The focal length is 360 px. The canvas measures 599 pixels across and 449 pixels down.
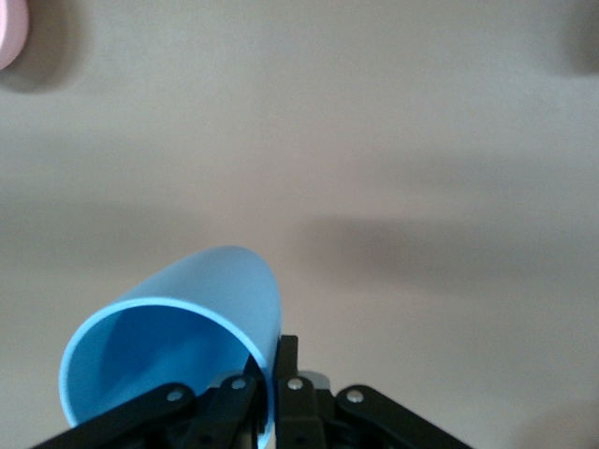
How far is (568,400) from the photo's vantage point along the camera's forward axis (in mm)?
452

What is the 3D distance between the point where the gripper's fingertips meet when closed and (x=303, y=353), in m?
0.301

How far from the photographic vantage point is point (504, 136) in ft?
1.162

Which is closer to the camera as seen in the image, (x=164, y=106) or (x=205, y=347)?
(x=205, y=347)

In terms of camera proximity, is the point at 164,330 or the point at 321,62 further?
the point at 321,62

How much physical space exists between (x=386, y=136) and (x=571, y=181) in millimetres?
196

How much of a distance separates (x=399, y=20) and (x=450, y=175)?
6.13 inches

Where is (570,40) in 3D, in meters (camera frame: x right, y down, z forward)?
(0.243, -0.168, 0.325)

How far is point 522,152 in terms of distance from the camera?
35.8 cm

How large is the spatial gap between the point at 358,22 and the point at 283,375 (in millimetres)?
319

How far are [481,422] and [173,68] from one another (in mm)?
559

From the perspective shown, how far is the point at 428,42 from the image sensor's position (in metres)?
0.331

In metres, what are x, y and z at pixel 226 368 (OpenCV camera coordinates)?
(-0.041, 0.077, 0.196)

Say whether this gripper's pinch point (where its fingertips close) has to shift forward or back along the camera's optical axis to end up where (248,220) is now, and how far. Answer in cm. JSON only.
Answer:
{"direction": "forward", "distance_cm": 23.2}

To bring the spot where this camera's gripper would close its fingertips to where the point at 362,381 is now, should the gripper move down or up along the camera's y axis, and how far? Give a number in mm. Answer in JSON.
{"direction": "down", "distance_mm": 137}

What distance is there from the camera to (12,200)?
1.323ft

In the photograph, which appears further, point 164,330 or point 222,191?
point 222,191

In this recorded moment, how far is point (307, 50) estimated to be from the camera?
13.35 inches

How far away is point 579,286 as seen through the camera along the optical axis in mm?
401

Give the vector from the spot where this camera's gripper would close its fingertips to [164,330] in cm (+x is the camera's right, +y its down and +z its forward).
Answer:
(-5.9, -0.7, 1.9)

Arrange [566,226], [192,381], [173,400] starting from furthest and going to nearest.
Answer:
[566,226] → [192,381] → [173,400]

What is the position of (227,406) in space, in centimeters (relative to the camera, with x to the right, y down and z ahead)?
(-2.1, 5.2, 10.4)

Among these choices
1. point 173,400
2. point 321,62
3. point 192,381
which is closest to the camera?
point 173,400

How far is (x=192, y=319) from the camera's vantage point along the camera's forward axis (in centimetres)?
20.3

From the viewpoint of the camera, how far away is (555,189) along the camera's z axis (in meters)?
0.368

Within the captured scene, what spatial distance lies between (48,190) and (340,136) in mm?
325

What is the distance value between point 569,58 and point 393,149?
0.175 meters
